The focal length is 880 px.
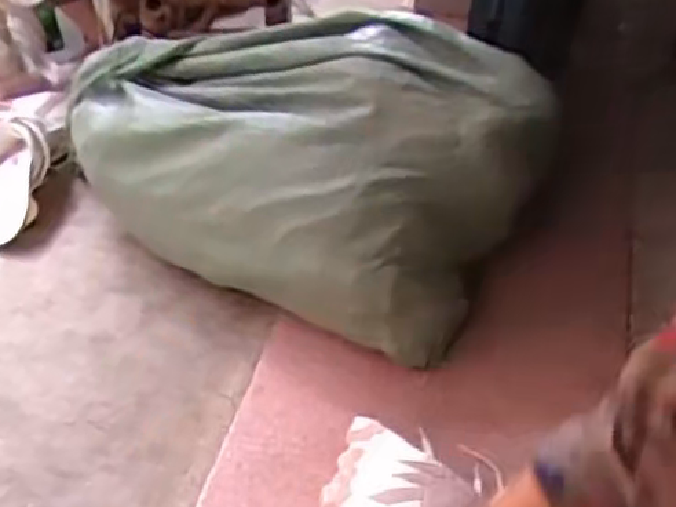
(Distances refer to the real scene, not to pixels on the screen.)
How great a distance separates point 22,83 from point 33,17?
19.7 centimetres

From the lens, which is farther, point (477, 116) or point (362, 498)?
point (477, 116)

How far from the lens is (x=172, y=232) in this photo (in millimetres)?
1256

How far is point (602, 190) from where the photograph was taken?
1496 millimetres

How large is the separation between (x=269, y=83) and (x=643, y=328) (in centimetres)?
66.7

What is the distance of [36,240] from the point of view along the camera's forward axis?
152.3 centimetres

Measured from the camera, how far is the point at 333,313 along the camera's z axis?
123.9cm

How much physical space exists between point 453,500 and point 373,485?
84mm

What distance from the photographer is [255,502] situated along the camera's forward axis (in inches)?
42.44

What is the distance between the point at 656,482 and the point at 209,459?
0.881 m

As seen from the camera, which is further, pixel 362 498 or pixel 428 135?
pixel 428 135

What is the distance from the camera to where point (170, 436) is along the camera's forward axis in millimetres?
1179

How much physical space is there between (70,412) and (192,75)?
1.798 feet

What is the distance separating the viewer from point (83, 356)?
129.5 centimetres

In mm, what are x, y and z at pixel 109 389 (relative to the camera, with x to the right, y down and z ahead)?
(-326, 194, 1246)

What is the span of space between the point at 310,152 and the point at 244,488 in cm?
45.0

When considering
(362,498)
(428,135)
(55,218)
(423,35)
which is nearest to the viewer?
(362,498)

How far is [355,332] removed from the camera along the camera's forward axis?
1.249 metres

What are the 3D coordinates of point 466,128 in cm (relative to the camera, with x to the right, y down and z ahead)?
(17.2, -16.7, 120.4)

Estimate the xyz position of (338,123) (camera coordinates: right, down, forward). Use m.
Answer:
(-0.001, -0.176, 1.205)

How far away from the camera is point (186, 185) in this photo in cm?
125.1

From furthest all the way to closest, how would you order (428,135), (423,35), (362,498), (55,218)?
1. (55,218)
2. (423,35)
3. (428,135)
4. (362,498)

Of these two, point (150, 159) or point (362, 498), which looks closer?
point (362, 498)
